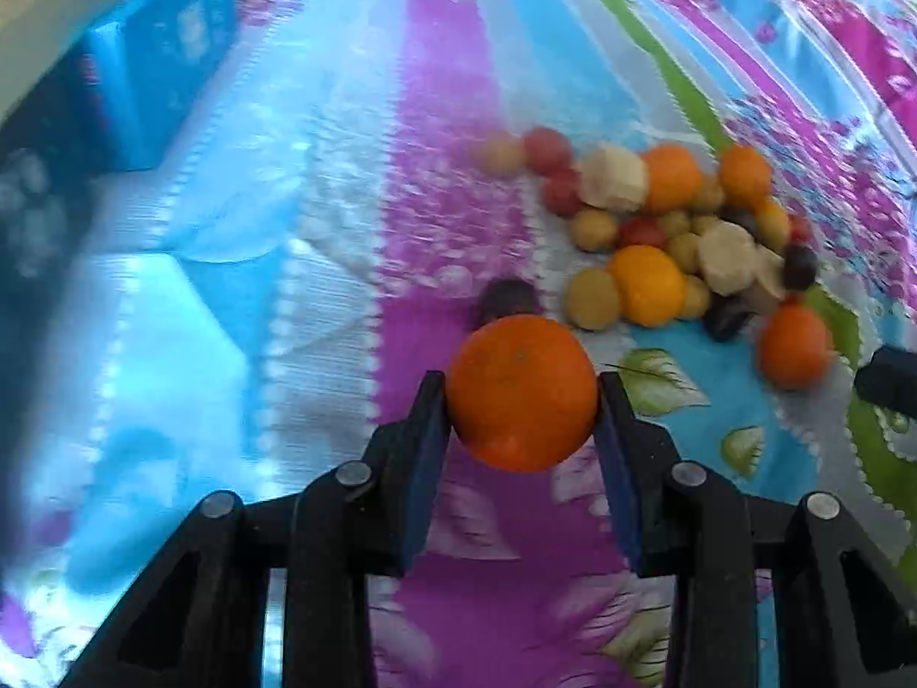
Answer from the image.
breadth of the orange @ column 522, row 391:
35 millimetres.
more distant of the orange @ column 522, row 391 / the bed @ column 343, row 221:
The bed.
